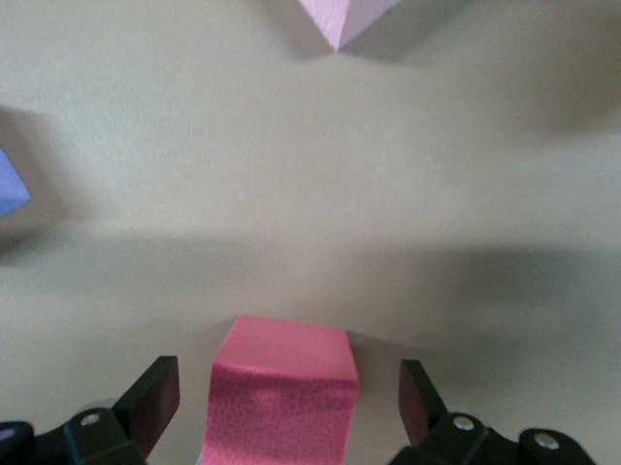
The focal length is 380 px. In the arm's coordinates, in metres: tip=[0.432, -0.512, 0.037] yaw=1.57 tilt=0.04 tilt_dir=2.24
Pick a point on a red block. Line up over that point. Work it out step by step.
Red block: pixel (282, 388)
Where the gripper would land: (289, 378)
Offset right in the picture ≈ -0.002 m
Offset up in the picture ≈ 0.002 m
Picture right, in the arm's axes = (cos(yaw), sin(yaw)) = (cos(1.57), sin(1.57)) = (0.001, 1.000)
Picture up, in the arm's axes = (-sin(yaw), cos(yaw)) = (-1.000, 0.001)
Move = offset right × picture right + offset up × picture up = -0.002 × (0.001, 1.000) + 0.002 × (-1.000, 0.001) = (-0.002, -0.002) m
Goal = tip + move = (0.432, -0.512) + (-0.002, -0.002) = (0.430, -0.514) m
Length of the move = √((-0.002)² + (-0.002)²) = 0.003 m
Lined up before moving (within 0.02 m)? 0.003 < 0.02, so yes
